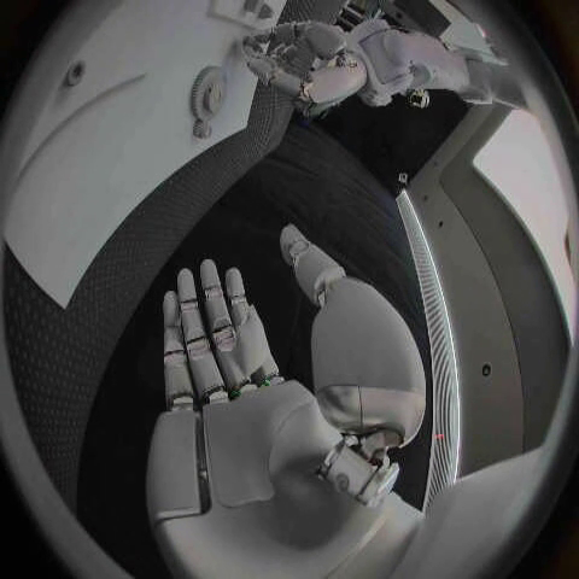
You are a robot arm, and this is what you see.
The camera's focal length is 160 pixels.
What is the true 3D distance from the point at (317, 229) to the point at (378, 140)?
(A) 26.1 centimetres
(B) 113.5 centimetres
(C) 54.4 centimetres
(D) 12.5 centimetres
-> (B) 113.5 centimetres
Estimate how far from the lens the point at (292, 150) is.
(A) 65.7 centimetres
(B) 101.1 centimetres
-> (B) 101.1 centimetres
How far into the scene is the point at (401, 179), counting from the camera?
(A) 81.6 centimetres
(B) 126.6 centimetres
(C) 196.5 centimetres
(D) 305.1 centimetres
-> (B) 126.6 centimetres
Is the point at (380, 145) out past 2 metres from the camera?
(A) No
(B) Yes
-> (A) No
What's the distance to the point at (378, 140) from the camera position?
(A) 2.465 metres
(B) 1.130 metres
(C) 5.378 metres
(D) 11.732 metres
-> (B) 1.130 metres
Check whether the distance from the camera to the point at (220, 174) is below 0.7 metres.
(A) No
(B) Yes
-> (B) Yes
